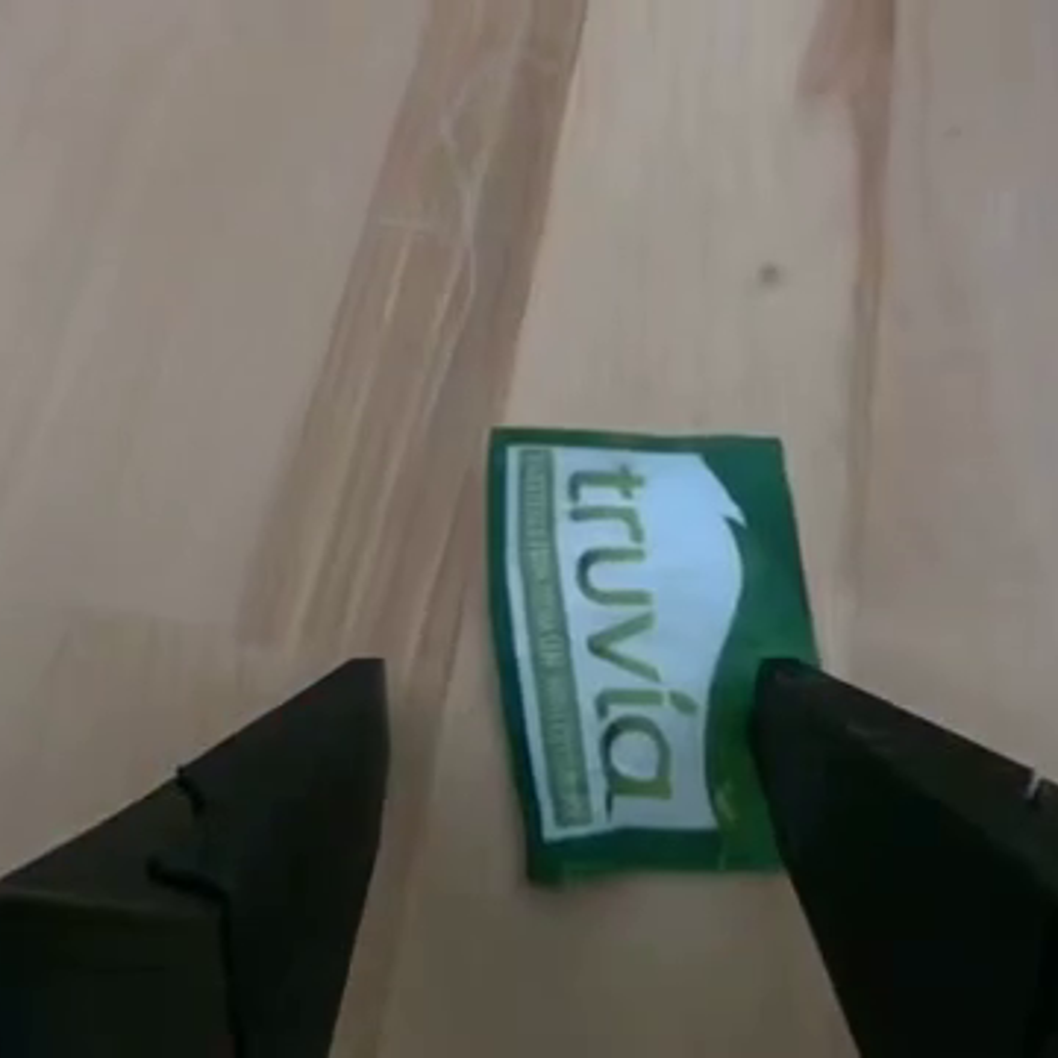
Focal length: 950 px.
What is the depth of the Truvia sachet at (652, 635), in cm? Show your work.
Real span ≈ 4.8 cm
Edge pixels: (644, 437), (662, 868)
Span in pixels = √((662 − 644)² + (868 − 437)²) = 431 px
Distance from the camera = focal length × real span / span in pixels = 950 × 4.8 / 431 = 10.6 cm
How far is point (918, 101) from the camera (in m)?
0.127
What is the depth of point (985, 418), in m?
0.114
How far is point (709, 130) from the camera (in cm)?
12.5
